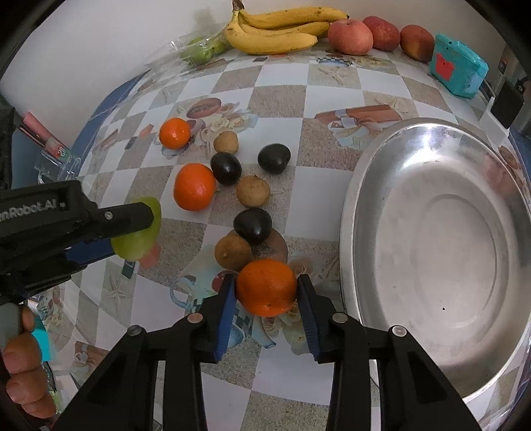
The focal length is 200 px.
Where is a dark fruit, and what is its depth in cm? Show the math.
Pixel: (225, 166)
Edges: (213, 174), (239, 161)
Size in pixels = √((239 - 213)² + (174 - 161)²) = 29 px
Actual size ≈ 2.3 cm
Depth = focal length × actual size / size in pixels = 200 × 2.3 / 29 = 15.9 cm
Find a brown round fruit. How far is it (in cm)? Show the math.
Pixel: (253, 192)
Edges: (236, 191), (270, 191)
Size in pixels = 270 - 236 = 34 px
Actual size ≈ 2.5 cm
Depth = focal length × actual size / size in pixels = 200 × 2.5 / 34 = 14.7 cm
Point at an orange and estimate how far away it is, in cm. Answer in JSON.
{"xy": [266, 283], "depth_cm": 10.6}
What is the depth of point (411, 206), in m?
0.130
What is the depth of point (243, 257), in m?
0.135
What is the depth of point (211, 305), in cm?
8.7
